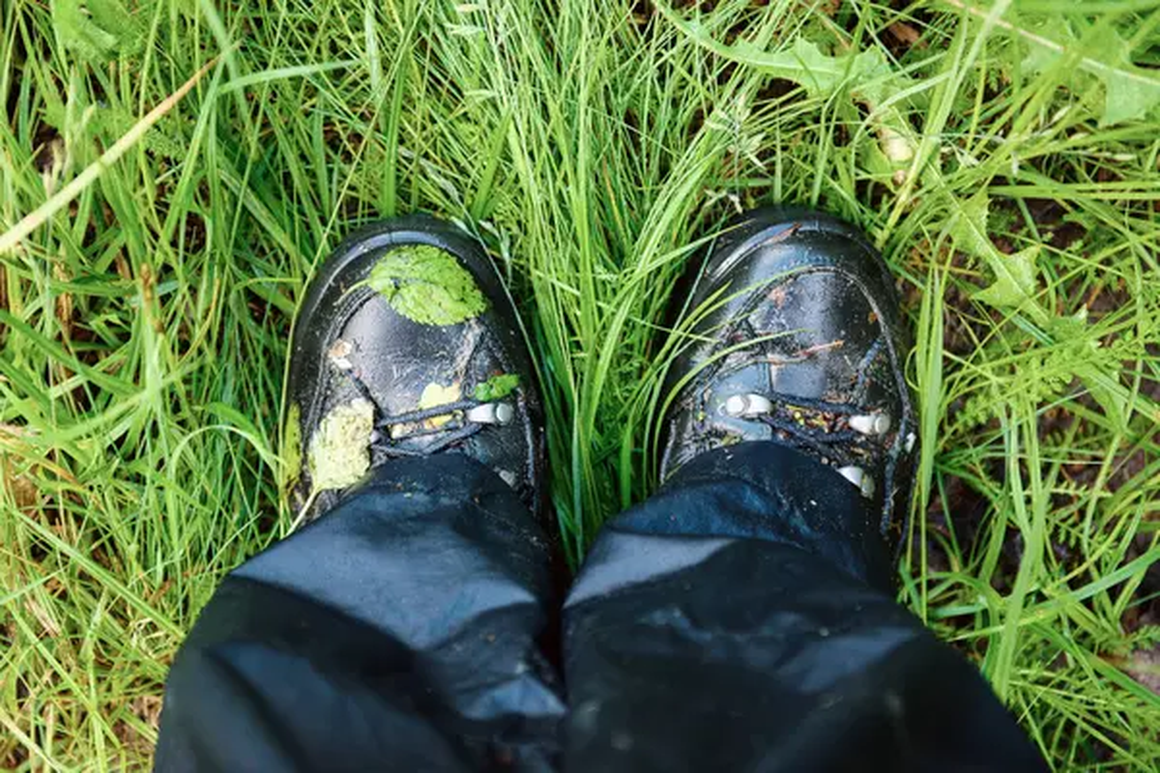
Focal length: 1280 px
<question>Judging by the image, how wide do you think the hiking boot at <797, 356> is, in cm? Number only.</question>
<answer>11.6</answer>
